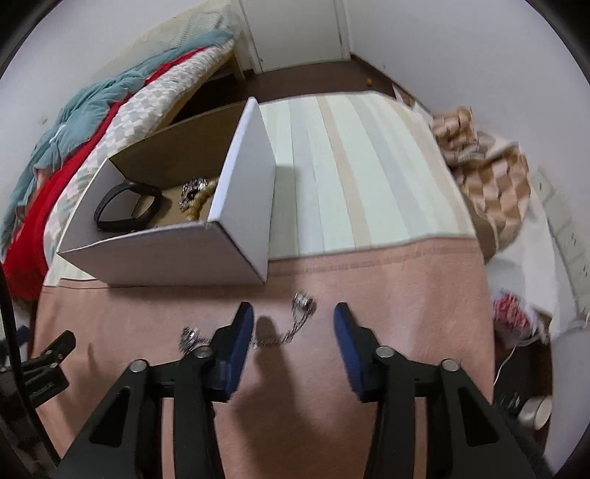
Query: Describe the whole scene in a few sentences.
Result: An open white box holding a black band and some small beaded or metallic items sits on a table covered with a striped cream and brownish-pink cloth. A silver bracelet or chain lies on the cloth in front of it, with two dark gripper fingers close by. Behind the table are a bed with rumpled bedding, pale walls and a door, and a checked brown cloth hangs to the right.
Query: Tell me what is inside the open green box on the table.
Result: The open box is white, not green, and it holds a black band and some small beaded or metallic items.
Query: Identify whichever of the point at (379, 257) and the white cardboard box at (236, 206) lies farther from the camera.
Result: From the camera's viewpoint, the farther of the point at (379, 257) and the white cardboard box at (236, 206) is the point at (379, 257).
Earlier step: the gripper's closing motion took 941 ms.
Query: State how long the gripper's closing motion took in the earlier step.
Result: 941 ms
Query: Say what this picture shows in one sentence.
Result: A robot gripper with two dark fingers is positioned over a cloth-covered table, near a thin silver bracelet and an open white box.
